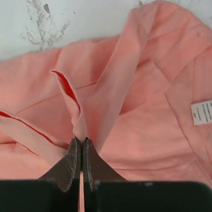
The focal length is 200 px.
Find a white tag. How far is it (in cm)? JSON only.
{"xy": [208, 112], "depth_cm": 23.6}
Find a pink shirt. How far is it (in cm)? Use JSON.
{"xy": [143, 121], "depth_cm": 25.0}
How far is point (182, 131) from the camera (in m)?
0.242
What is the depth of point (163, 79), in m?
0.239
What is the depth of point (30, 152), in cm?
28.1
